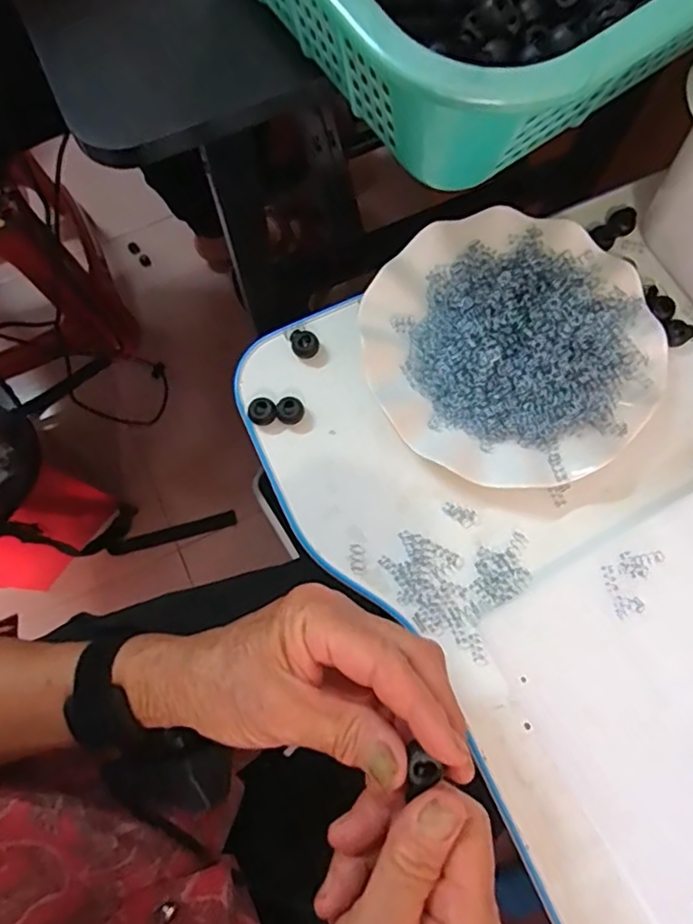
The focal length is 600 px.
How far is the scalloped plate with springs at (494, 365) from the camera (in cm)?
38.2
